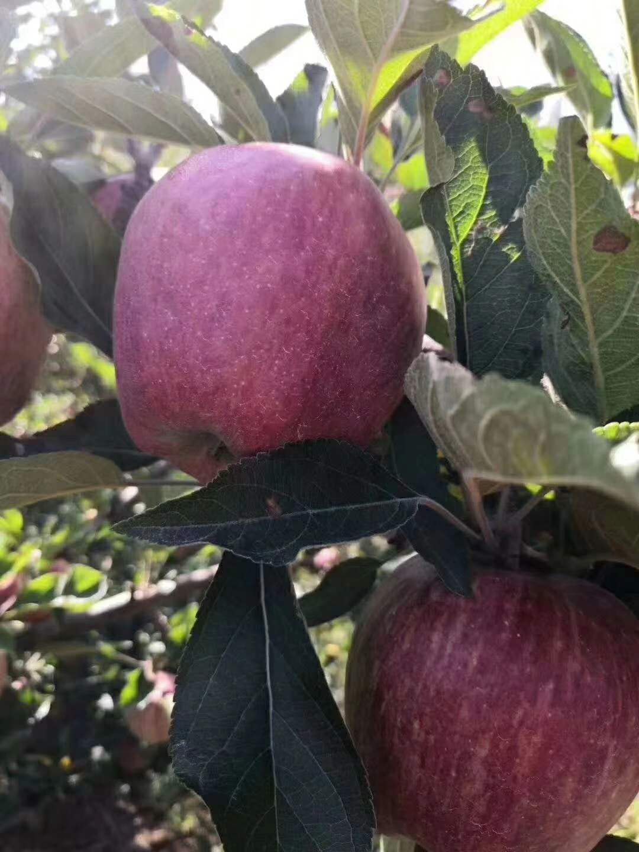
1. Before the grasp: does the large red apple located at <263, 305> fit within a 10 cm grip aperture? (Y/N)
Y
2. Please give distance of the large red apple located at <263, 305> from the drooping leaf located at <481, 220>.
about 6.1 cm
